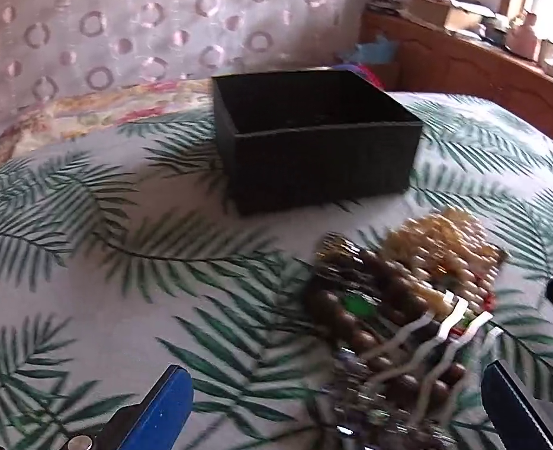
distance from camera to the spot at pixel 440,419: 0.130 m.
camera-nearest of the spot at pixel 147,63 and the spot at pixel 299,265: The spot at pixel 299,265.
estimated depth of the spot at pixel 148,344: 0.164 m.
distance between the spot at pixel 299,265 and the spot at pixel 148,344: 0.093 m.
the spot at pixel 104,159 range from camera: 0.307 m.
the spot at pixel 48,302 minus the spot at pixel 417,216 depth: -0.057 m.
